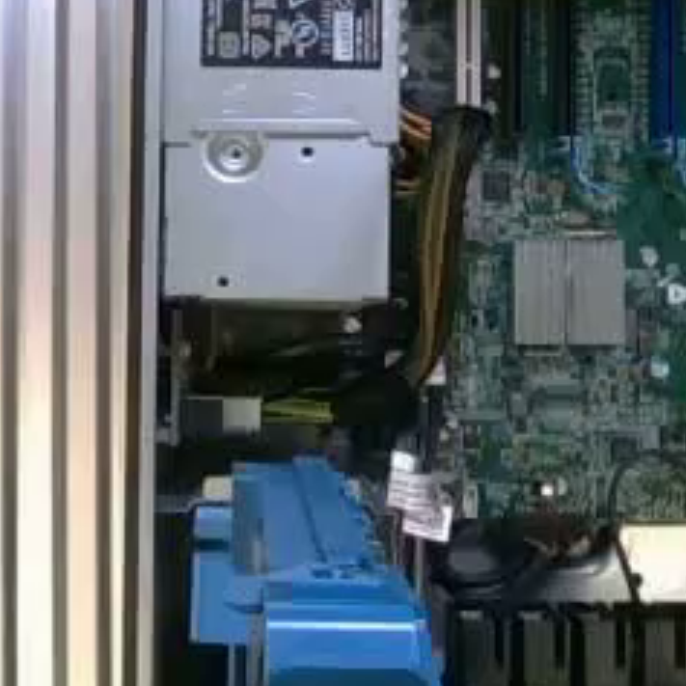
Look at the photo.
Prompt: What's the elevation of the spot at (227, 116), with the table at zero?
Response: 0.172 meters

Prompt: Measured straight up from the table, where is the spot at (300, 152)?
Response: 0.171 meters

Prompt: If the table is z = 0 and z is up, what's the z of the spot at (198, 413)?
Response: 0.145 meters

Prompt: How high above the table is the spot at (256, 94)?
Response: 0.172 meters

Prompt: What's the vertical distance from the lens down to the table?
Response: 0.484 meters

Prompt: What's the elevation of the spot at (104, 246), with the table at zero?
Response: 0.000 meters

